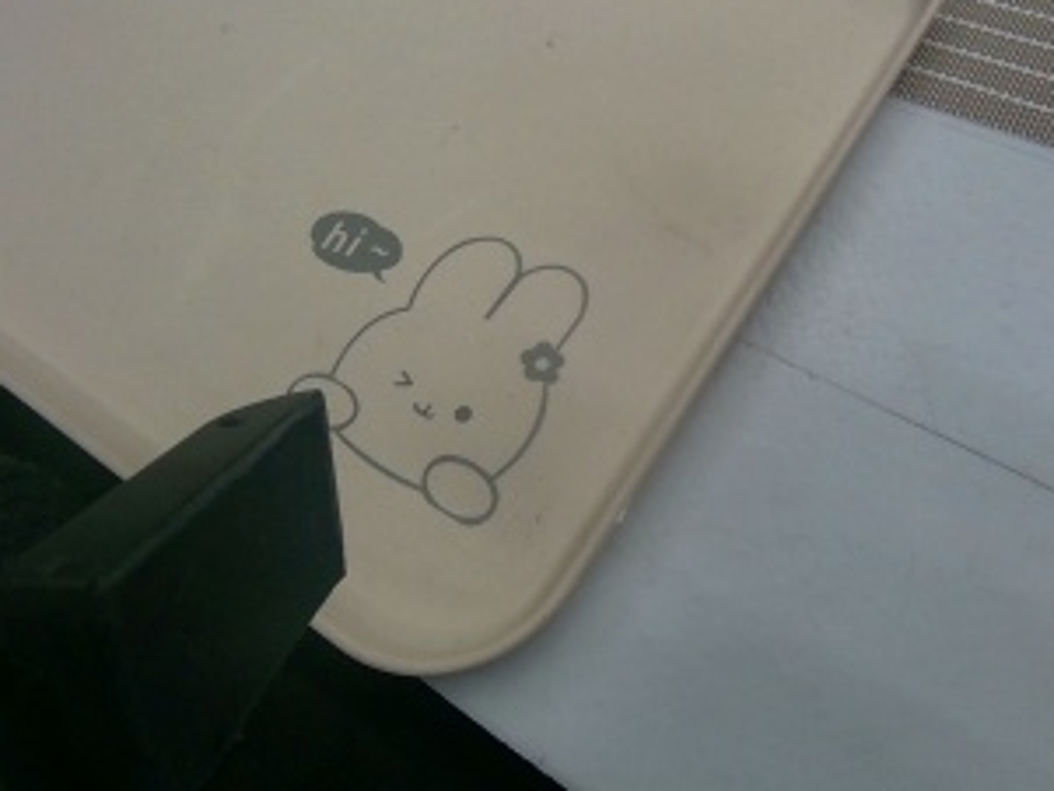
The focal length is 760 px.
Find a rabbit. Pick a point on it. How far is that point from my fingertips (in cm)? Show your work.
Where the fingertips would meet: pixel (703, 414), depth ≈ 11.2 cm
Rabbit: pixel (442, 379), depth ≈ 19.9 cm
Ahead = object depth - fingertip depth = 19.9 - 11.2 = 8.7 cm
Right of the fingertips ≈ -6.1 cm
Down from the fingertips ≈ -0.4 cm
Total distance = √(ahead² + right² + down²) = √(8.7² + (-6.1)² + (-0.4)²) = 10.6 cm
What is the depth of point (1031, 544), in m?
0.168
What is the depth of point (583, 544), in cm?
17.3
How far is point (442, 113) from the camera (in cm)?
24.3
